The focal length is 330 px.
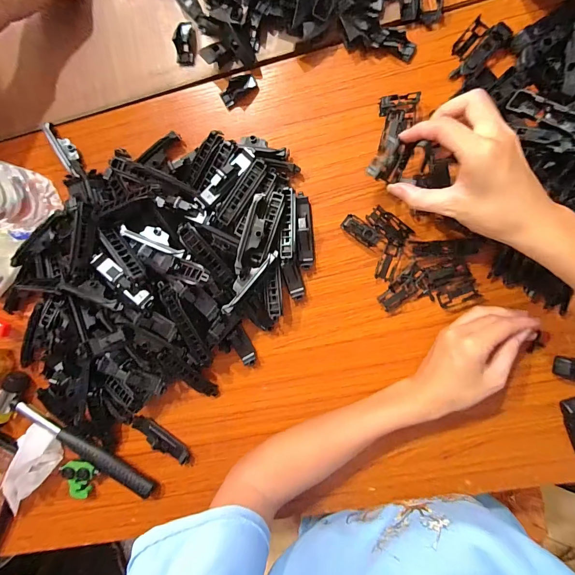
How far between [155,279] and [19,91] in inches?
11.58

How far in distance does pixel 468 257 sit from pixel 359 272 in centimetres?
11.2

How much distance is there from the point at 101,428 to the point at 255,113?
0.402 m

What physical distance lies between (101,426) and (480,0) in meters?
0.613

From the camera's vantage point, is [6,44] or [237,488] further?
[6,44]

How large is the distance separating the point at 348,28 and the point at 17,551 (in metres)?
0.729

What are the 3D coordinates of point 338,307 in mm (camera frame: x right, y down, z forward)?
(56, 21, 367)

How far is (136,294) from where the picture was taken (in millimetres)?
338

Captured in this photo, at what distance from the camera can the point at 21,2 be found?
336 millimetres

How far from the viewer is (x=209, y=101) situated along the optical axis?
37.1 cm

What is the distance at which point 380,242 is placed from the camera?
1.173 ft

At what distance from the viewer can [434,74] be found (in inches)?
13.58

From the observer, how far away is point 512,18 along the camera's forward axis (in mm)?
335

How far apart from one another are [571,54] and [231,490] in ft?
1.697

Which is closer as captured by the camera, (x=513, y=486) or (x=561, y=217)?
(x=561, y=217)

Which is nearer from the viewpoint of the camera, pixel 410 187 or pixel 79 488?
pixel 410 187

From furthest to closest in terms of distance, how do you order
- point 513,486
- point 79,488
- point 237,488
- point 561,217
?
point 79,488 → point 513,486 → point 237,488 → point 561,217

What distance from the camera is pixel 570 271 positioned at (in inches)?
9.56

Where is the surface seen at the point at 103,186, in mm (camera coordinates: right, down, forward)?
(-197, -108, 357)

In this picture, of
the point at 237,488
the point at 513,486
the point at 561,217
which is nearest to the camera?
the point at 561,217

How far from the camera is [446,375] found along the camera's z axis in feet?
0.999

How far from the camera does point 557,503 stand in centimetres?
63.0

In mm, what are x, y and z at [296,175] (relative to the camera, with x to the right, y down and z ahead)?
(10, -122, 364)
